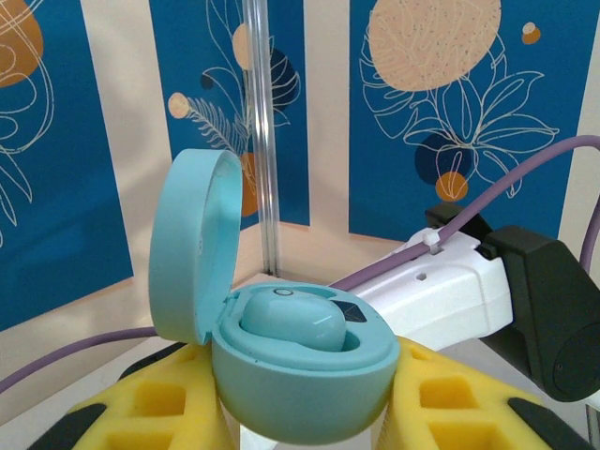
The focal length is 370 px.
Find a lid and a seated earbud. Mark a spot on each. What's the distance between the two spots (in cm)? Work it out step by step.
Lid: at (187, 244), depth ≈ 5.9 cm
Seated earbud: at (292, 320), depth ≈ 7.0 cm
Difference across the image ≈ 2.2 cm
Depth difference = 7.0 - 5.9 = 1.1 cm
Total distance = √(difference across the image² + depth difference²) = √(2.2² + 1.1²) = 2.5 cm
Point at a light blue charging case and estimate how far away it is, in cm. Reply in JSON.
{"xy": [300, 375], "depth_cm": 6.0}
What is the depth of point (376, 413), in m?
0.07
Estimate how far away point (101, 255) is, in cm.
64.6
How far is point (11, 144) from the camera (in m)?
0.52
